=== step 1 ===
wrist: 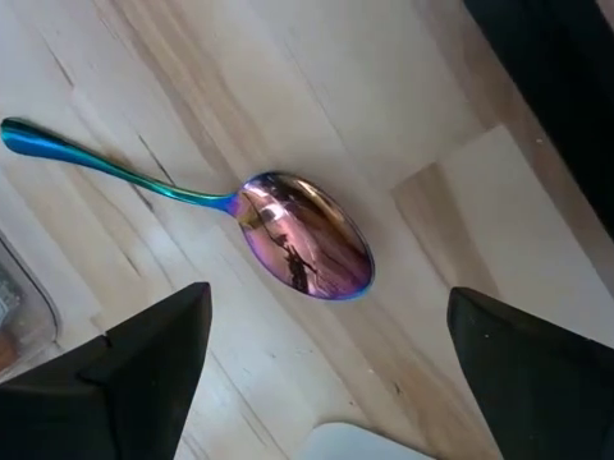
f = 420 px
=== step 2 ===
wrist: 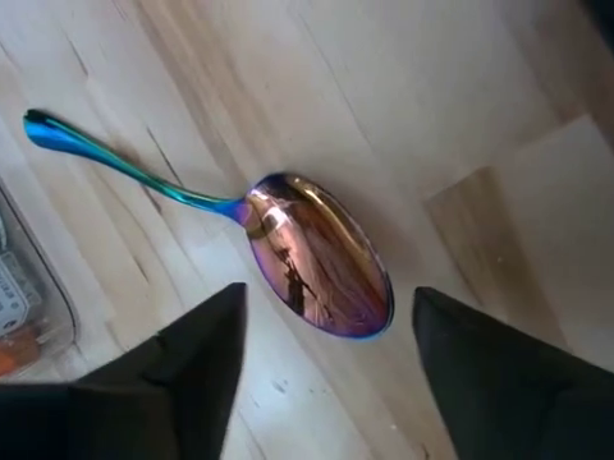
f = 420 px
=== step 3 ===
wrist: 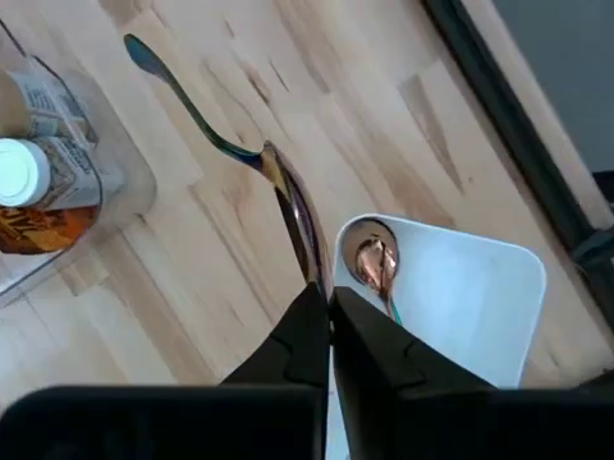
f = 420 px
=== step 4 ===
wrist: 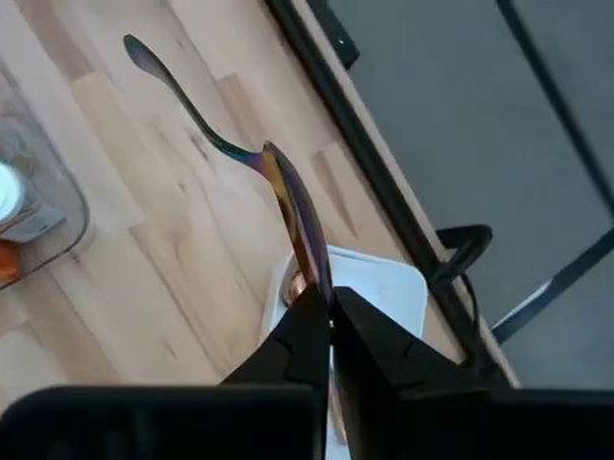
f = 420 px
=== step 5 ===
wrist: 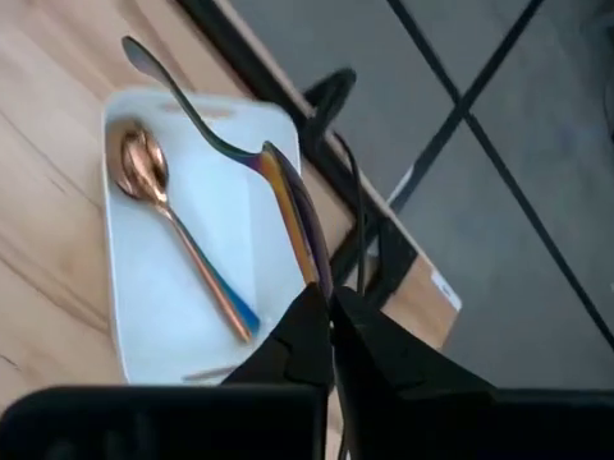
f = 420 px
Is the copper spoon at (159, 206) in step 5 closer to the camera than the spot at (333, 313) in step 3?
no
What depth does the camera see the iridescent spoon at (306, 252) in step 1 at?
14.0 cm
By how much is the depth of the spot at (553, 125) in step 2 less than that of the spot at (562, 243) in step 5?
227.9 cm
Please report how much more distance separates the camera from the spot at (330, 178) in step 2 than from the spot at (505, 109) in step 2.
3.0 cm
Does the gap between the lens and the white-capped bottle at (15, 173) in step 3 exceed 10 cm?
yes
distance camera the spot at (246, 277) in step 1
18.4 cm
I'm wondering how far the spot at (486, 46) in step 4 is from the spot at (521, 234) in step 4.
76.6 cm
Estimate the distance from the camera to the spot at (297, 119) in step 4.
45.9 cm
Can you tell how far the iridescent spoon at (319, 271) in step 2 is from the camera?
11.1 cm
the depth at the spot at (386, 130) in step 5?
170.6 cm
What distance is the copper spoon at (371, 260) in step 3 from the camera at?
32.3 cm
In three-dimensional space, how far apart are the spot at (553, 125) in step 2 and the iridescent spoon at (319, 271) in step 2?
6.3 cm
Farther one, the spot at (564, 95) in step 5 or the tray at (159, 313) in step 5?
the spot at (564, 95) in step 5
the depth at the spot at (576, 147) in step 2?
9.0 cm
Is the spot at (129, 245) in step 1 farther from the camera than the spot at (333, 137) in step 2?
yes
